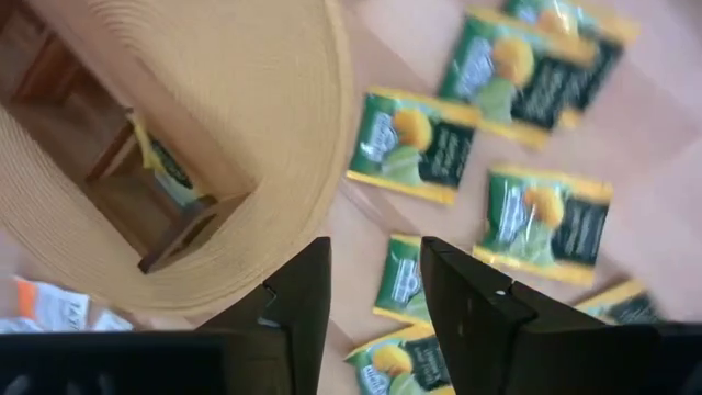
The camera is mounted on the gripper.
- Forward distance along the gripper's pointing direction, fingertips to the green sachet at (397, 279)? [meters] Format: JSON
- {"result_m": 0.128}
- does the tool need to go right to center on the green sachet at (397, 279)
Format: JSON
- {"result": true}
